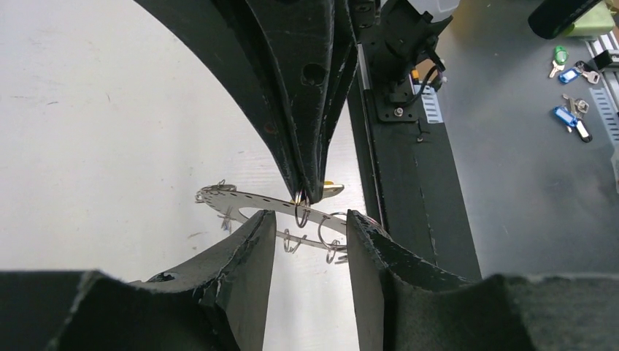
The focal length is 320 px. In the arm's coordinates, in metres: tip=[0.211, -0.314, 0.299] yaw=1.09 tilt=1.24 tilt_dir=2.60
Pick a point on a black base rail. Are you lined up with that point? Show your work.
Black base rail: at (409, 182)
Where the gripper would land if it went straight down: (277, 267)
Offset right in the image ~ 0.193 m
Offset up in the image ~ 0.127 m
Image right, in the arm's axes = (cos(yaw), sin(yaw)) = (cos(1.09), sin(1.09)) = (0.462, 0.887)
Image up, in the arm's axes = (-sin(yaw), cos(yaw)) = (-0.887, 0.462)
Move = offset right * image right + offset up * image up = 0.193 * (0.462, 0.887) + 0.127 * (-0.887, 0.462) = (-0.023, 0.230) m
Goal = tip + move = (0.211, -0.314) + (-0.023, 0.230) = (0.188, -0.084) m
Distance to move = sqrt((-0.023)**2 + 0.230**2) = 0.231 m
Lined up (within 0.02 m)? 0.231 >= 0.02, so no
